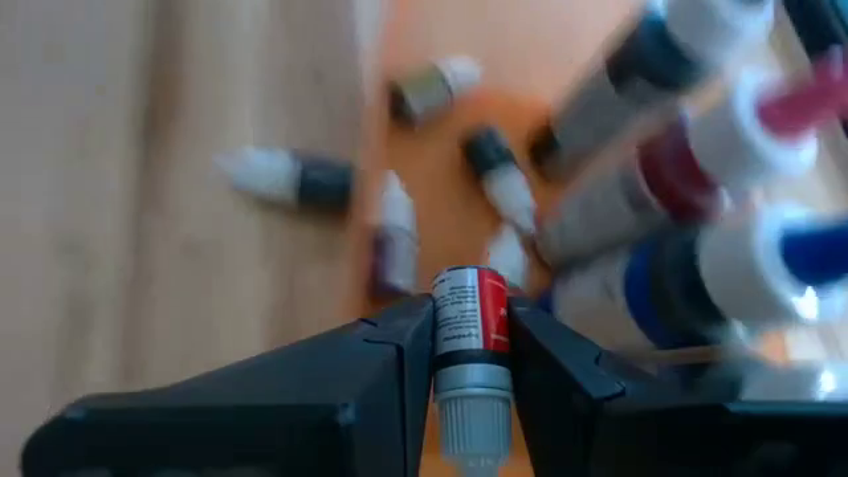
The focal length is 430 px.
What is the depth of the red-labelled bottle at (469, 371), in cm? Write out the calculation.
True span ≈ 1.6 cm
Edge pixels: (435, 372), (510, 371)
Span in pixels = √((510 - 435)² + (372 - 371)²) = 75 px
Distance from the camera = focal length × true span / span in pixels = 430 × 1.6 / 75 = 9.2 cm
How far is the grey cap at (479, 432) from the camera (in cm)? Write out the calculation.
True span ≈ 1.4 cm
Edge pixels: (440, 432), (510, 432)
Span in pixels = 510 - 440 = 70 px
Distance from the camera = focal length × true span / span in pixels = 430 × 1.4 / 70 = 8.6 cm
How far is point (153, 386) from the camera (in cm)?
13.5
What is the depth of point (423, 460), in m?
0.149
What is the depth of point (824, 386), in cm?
9.6
